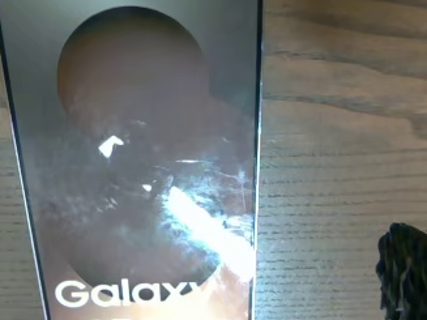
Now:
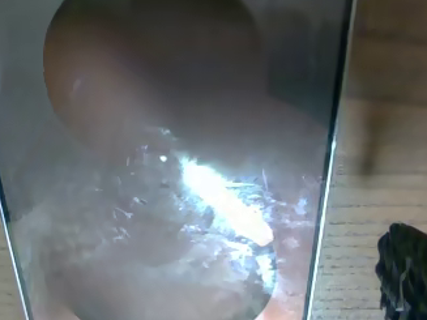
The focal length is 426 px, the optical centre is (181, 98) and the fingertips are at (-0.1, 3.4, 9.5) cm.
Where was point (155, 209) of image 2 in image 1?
[135, 183]
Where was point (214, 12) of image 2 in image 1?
[173, 40]
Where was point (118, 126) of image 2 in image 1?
[109, 122]
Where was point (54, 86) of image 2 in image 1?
[64, 94]
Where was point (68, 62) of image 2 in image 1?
[74, 76]
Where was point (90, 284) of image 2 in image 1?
[88, 245]
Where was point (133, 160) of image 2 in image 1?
[119, 146]
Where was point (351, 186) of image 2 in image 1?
[280, 165]
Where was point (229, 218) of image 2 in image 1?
[189, 188]
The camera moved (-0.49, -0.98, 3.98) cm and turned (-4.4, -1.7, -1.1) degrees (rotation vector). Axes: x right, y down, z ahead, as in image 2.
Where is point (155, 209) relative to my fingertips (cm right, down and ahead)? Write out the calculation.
Match in image 1: (135, 183)
Lens distortion: small
With the camera's turn undone = (135, 183) rotated by (4.4, 1.7, 1.1) degrees = (147, 148)
Disparity in y = 148 - 209 = -61 px
Pixels from centre = 148 - 98 = 50 px
Depth = (focal length * move down - pixels from centre * move ahead) / disparity = (426 * (-0.98) - 50 * 3.98) / (-61) = (-417.48 - 199) / (-61) = -616.48 / (-61) = 10.1 cm
Right of the camera = (x - centre x) * depth / focal length = (155 - 181) * 10.1 / 426 = -0.6 cm
Down from the camera = (y - centre y) * depth / focal length = (209 - 98) * 10.1 / 426 = 2.6 cm
From the fingertips = (right, down, depth) - fingertips = (-0.6, 2.6, 10.1) - (-0.1, 3.4, 9.5) = (-0.5, -0.8, 0.6) cm
Between the fingers? maybe
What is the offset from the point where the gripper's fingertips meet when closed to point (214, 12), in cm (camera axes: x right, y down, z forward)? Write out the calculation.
Match in image 1: (173, 40)
Lens distortion: small
With the camera's turn undone = (173, 40) rotated by (4.4, 1.7, 1.1) degrees = (187, 6)
Disparity in x = 187 - 214 = -27 px
Pixels from centre = 187 - 181 = 6 px
Depth = (focal length * move right - pixels from centre * move ahead) / disparity = (426 * (-0.49) - 6 * 3.98) / (-27) = (-208.74 - 23.88) / (-27) = -232.62 / (-27) = 8.6 cm
Right of the camera = (x - centre x) * depth / focal length = (214 - 181) * 8.6 / 426 = 0.7 cm
Down from the camera = (y - centre y) * depth / focal length = (12 - 98) * 8.6 / 426 = -1.7 cm
From the fingertips = (right, down, depth) - fingertips = (0.7, -1.7, 8.6) - (-0.1, 3.4, 9.5) = (0.8, -5.1, -0.9) cm
Between the fingers? no
